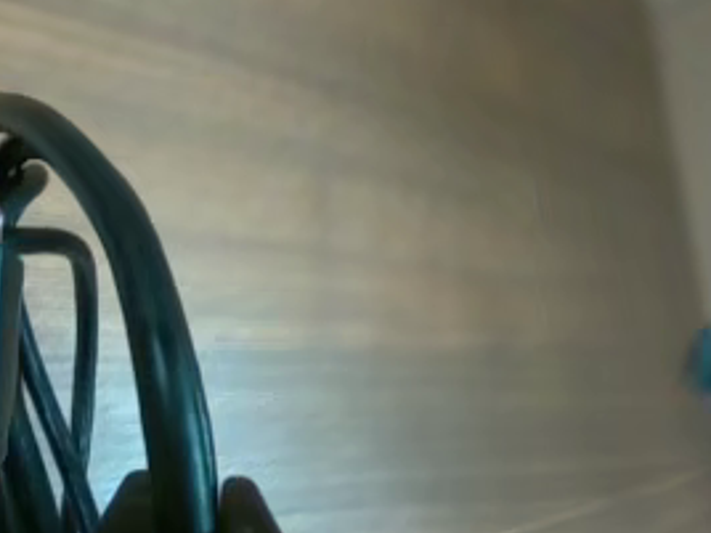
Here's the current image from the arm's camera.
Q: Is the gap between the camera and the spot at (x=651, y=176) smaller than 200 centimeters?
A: Yes.
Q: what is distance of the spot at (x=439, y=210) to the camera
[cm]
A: About 58.9 centimeters.
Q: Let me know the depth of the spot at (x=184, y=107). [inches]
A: About 16.6 inches.
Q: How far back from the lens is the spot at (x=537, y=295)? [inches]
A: Depth: 26.5 inches.
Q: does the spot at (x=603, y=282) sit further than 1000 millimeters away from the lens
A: No.
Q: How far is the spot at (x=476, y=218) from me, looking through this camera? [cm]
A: Depth: 62.3 centimeters.
